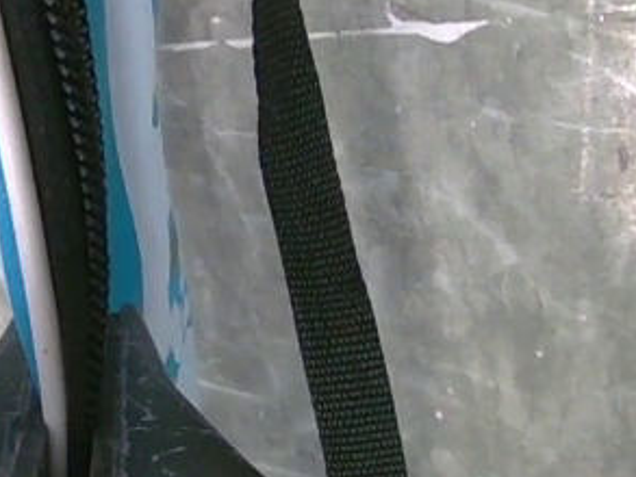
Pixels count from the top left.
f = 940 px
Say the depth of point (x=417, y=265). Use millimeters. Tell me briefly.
From the lens, point (x=417, y=265) is about 363 mm away.
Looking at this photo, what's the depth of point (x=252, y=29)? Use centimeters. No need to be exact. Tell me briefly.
The depth of point (x=252, y=29) is 33 cm.
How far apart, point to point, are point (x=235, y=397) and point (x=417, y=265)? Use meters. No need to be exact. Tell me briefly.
Point (x=417, y=265) lies at a distance from point (x=235, y=397) of about 0.09 m.
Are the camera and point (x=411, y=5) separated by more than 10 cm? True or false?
True
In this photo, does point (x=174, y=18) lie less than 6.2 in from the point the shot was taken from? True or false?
False
